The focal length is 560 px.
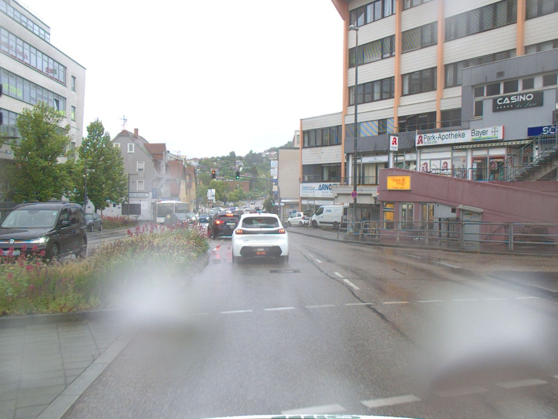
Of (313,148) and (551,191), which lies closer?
(551,191)

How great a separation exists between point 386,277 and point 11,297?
335 inches

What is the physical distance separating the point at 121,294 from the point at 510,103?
32824 millimetres

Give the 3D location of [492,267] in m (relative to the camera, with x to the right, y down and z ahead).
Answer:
(6.10, 1.58, 16.02)

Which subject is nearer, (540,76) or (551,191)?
(551,191)

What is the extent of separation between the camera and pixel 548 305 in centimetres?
966

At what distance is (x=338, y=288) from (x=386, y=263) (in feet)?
20.2

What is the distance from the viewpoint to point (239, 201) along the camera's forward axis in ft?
51.9

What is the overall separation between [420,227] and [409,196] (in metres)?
1.74

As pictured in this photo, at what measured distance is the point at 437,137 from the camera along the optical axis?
40.3 metres

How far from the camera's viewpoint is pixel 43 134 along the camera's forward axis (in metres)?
51.5

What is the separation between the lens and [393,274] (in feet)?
46.3

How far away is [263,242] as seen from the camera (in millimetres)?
15931

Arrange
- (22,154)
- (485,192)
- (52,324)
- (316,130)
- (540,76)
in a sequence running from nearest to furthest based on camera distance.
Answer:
(52,324) → (485,192) → (540,76) → (22,154) → (316,130)

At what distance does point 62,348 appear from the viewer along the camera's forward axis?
793 cm

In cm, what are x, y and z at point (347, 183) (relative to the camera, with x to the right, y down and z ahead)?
(599, -218, 4934)

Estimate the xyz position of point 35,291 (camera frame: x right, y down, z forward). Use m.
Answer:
(-3.44, 1.10, 7.99)

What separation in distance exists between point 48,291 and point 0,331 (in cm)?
81

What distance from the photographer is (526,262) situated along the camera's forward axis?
1729cm

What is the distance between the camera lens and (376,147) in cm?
4595

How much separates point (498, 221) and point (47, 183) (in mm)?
40376

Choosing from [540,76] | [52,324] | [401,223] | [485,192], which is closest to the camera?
[52,324]

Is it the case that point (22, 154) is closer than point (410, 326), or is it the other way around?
point (410, 326)
